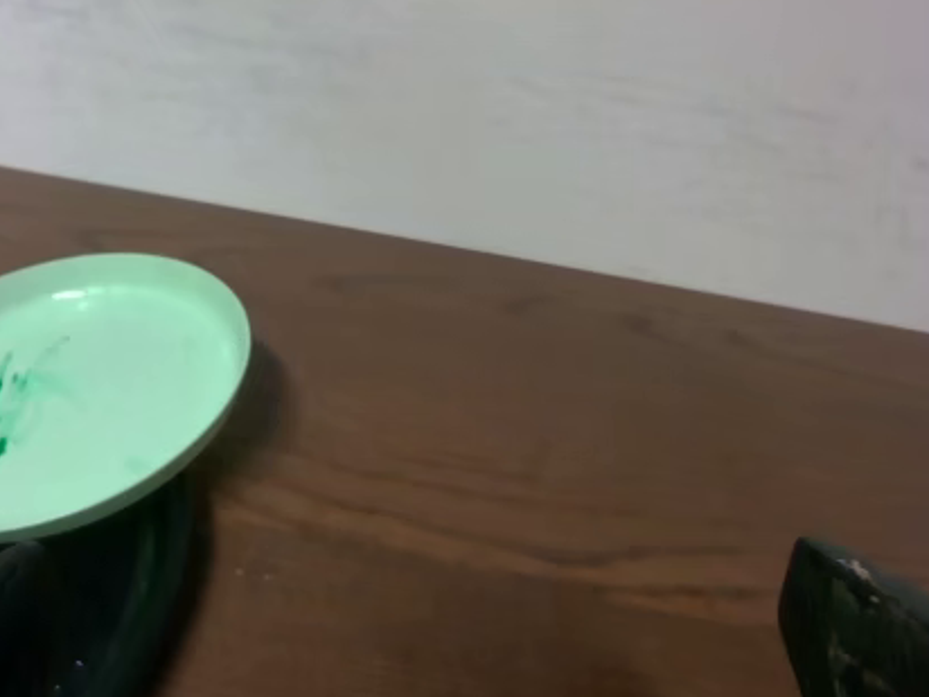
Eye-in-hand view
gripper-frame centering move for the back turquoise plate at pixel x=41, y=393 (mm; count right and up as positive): -179, -101
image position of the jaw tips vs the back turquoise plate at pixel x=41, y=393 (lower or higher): lower
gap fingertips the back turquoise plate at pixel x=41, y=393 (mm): 313
